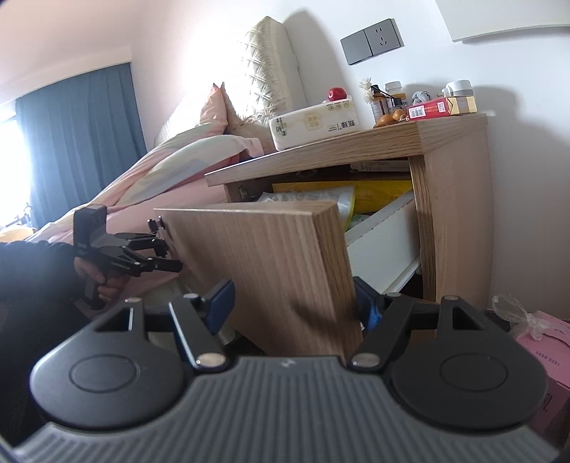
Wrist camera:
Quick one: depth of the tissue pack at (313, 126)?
387 mm
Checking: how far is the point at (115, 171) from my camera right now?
2669 mm
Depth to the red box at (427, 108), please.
270 mm
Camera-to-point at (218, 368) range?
55 mm
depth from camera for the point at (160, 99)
1939 mm
